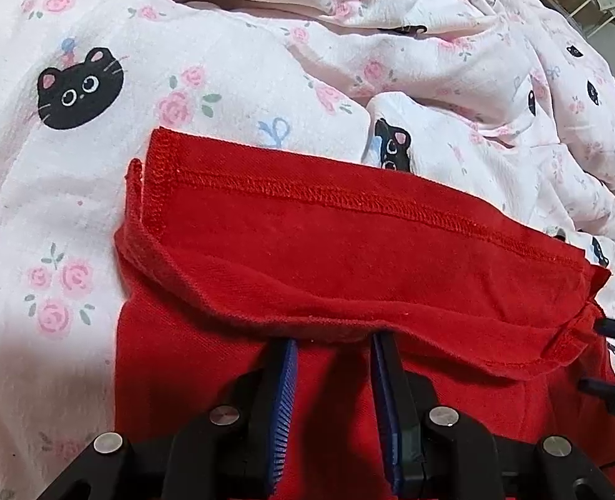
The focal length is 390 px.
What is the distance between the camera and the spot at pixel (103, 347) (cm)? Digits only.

10.2

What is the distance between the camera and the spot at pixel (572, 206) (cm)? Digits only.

30.0

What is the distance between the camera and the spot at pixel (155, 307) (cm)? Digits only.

11.0

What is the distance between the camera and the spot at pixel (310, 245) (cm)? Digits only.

12.6

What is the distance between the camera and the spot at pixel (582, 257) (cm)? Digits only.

20.2

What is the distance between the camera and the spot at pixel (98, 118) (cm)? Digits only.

10.6

